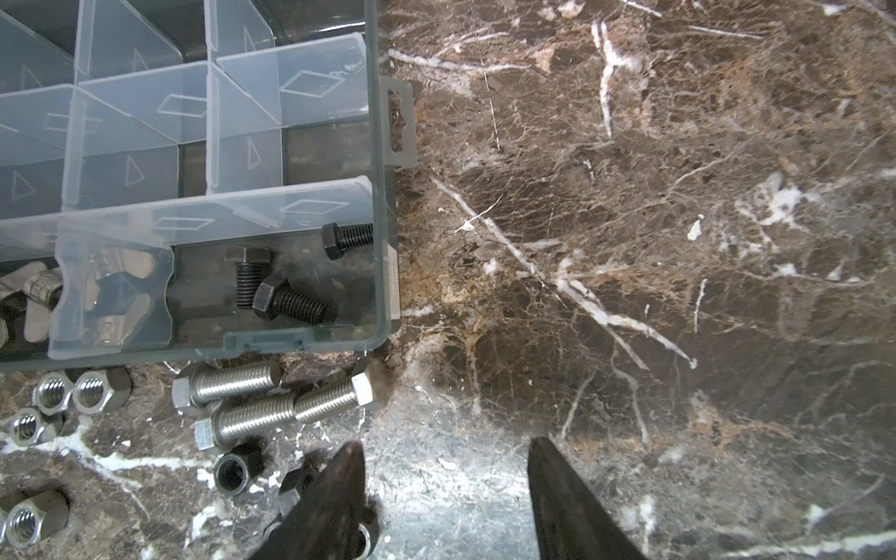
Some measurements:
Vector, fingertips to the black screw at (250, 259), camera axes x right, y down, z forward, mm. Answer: [-108, -59, 79]
